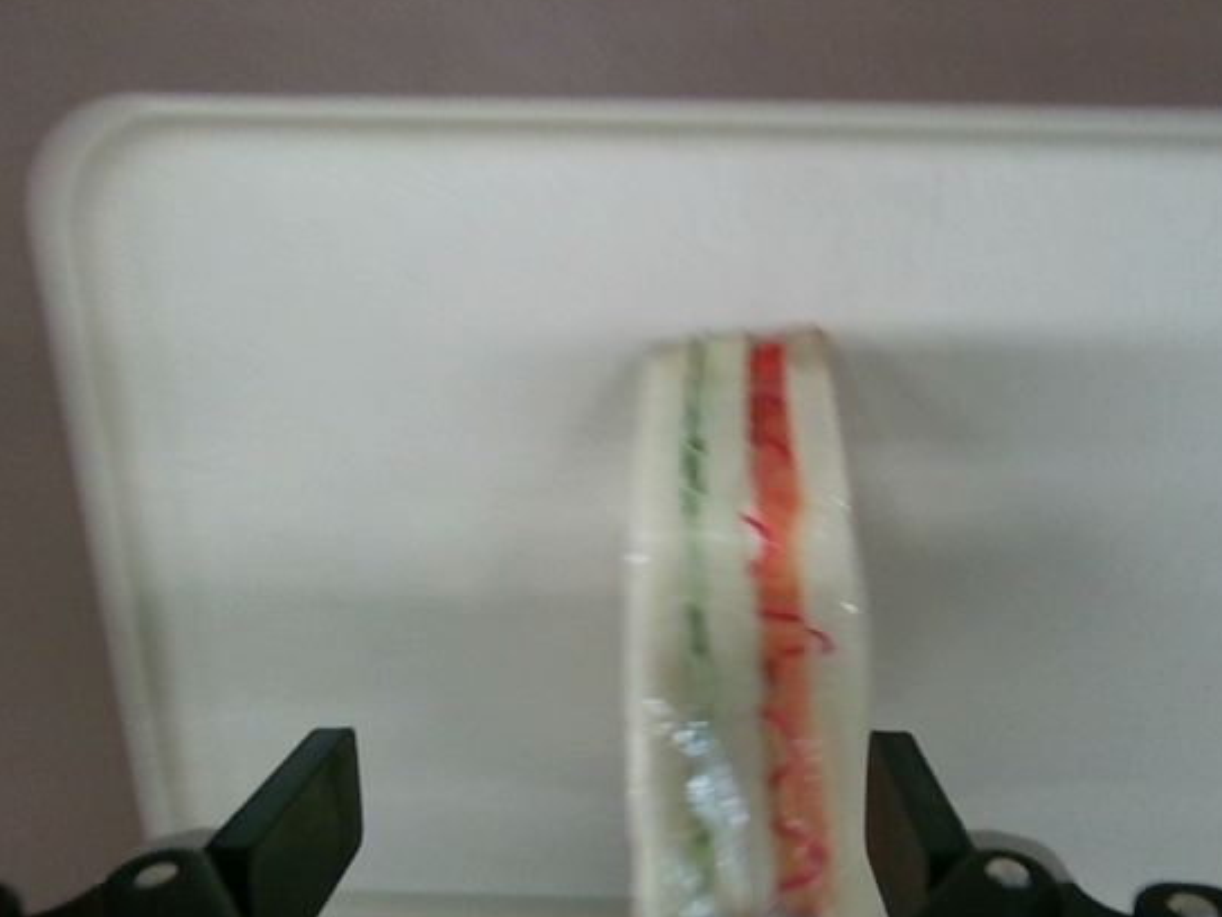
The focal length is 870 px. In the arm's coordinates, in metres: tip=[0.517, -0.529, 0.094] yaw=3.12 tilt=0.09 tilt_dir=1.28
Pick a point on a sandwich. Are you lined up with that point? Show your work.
Sandwich: pixel (746, 679)
Going straight down, the gripper lands at: (629, 682)
Offset right in the picture ≈ 0.025 m
Offset up in the picture ≈ 0.002 m
Picture right, in the arm's axes = (cos(yaw), sin(yaw)) = (cos(3.12), sin(3.12)) = (-1.000, 0.022)
Picture up, in the arm's axes = (-sin(yaw), cos(yaw)) = (-0.022, -1.000)
Move = offset right × picture right + offset up × picture up = 0.025 × (-1.000, 0.022) + 0.002 × (-0.022, -1.000) = (-0.025, -0.001) m
Target = tip + move = (0.517, -0.529) + (-0.025, -0.001) = (0.492, -0.530) m
Length of the move = √((-0.025)² + (-0.001)²) = 0.025 m
Lined up (within 0.02 m)? 0.025 ≥ 0.02, so no
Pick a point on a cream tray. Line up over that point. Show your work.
Cream tray: pixel (367, 362)
Going straight down, the gripper lands at: (629, 682)
Offset right in the picture ≈ -0.077 m
Offset up in the picture ≈ 0.058 m
Picture right, in the arm's axes = (cos(yaw), sin(yaw)) = (cos(3.12), sin(3.12)) = (-1.000, 0.022)
Picture up, in the arm's axes = (-sin(yaw), cos(yaw)) = (-0.022, -1.000)
Move = offset right × picture right + offset up × picture up = -0.077 × (-1.000, 0.022) + 0.058 × (-0.022, -1.000) = (0.076, -0.060) m
Target = tip + move = (0.517, -0.529) + (0.076, -0.060) = (0.593, -0.589) m
Length of the move = √(0.076² + (-0.060)²) = 0.097 m
Lined up before moving (within 0.02 m)? 0.097 ≥ 0.02, so no
